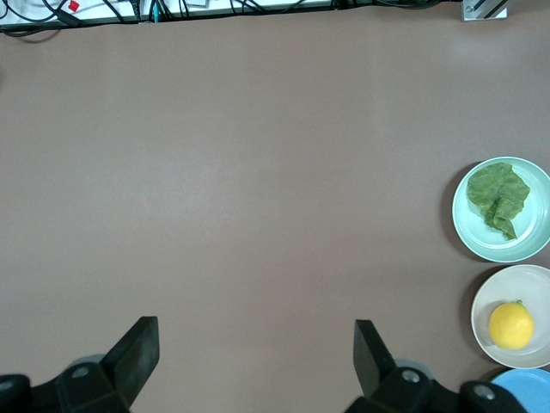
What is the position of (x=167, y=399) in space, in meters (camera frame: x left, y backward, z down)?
(0.225, -0.672, 0.385)

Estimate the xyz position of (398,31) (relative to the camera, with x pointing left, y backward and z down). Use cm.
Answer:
(-23.5, -64.4, -34.8)

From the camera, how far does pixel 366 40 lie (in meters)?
0.646

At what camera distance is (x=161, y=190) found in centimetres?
66.3

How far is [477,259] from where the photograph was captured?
25.46 inches

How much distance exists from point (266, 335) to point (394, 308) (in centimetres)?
25.9

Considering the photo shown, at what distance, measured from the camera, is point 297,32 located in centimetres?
65.0

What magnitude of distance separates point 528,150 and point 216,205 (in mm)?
619

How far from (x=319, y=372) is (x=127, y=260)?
445 millimetres

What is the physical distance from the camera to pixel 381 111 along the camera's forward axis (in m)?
0.648

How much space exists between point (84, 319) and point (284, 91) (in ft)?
2.003

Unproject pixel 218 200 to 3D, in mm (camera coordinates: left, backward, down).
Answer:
(117, -660, -20)

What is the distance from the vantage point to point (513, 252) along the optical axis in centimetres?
62.8

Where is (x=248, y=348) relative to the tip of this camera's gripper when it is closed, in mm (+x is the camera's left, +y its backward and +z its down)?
(48, -500, 213)

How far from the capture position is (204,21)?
655mm

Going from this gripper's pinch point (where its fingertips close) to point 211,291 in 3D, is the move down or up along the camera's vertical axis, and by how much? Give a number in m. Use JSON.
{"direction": "down", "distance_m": 0.099}

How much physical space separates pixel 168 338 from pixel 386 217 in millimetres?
497

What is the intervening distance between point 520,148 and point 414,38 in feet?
0.972

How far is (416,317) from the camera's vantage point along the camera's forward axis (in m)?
0.653

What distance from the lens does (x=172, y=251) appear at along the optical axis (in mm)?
665

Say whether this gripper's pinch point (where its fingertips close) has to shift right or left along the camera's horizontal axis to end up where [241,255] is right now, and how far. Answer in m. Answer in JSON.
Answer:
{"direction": "left", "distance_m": 0.062}

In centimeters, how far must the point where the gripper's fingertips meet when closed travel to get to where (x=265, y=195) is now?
50.1
